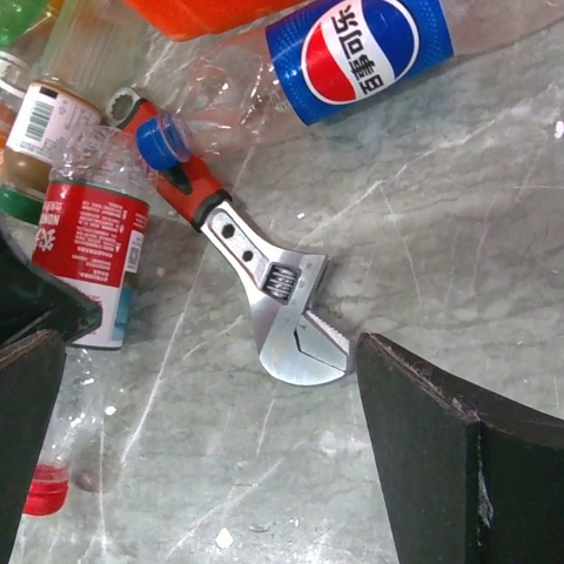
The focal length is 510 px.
With the gripper as reference, the Pepsi bottle seen at column 283, row 75 sits to the right.
The separation between the fingertips and the blue label seen at column 349, row 46 measures 16.2cm.
In the left-right direction, the green cap seen at column 13, row 202 is displaced from the claw by 14.3cm to the left.
The distance separating the red cap seen at column 48, row 488 from the fingertips is 20.4cm.
